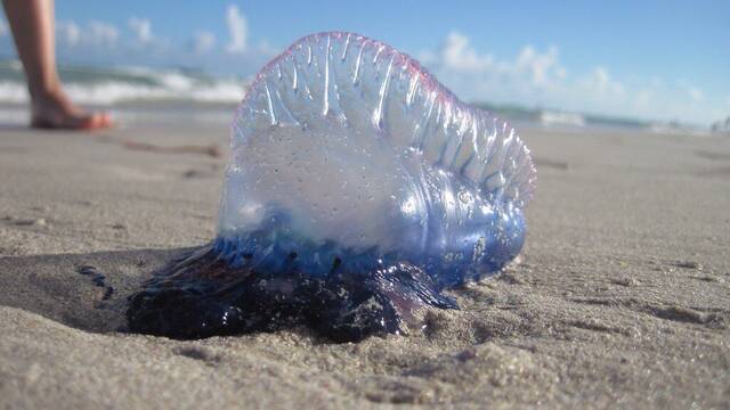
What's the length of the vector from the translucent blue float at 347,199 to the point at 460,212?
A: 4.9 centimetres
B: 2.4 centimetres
A
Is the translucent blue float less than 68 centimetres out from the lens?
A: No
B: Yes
B
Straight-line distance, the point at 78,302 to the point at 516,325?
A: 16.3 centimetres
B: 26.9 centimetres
A
